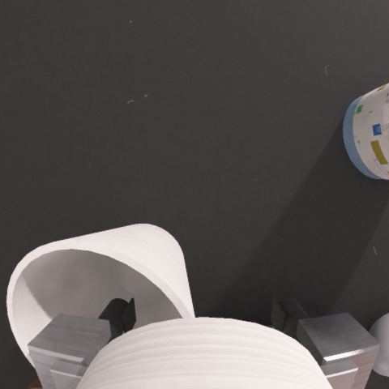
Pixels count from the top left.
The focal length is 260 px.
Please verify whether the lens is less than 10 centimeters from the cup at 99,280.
No
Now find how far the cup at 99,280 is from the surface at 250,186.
Roughly 12.2 centimeters.
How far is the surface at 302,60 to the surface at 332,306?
I'd say 19.8 centimeters.
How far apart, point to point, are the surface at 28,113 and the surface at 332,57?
Just about 24.9 centimeters.
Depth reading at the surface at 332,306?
The camera is 18.4 centimeters from the surface at 332,306.
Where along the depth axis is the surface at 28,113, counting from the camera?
I'd say 18.1 centimeters.
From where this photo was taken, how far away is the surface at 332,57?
Around 17.0 centimeters.
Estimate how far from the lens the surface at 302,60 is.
17.1 centimeters from the camera.
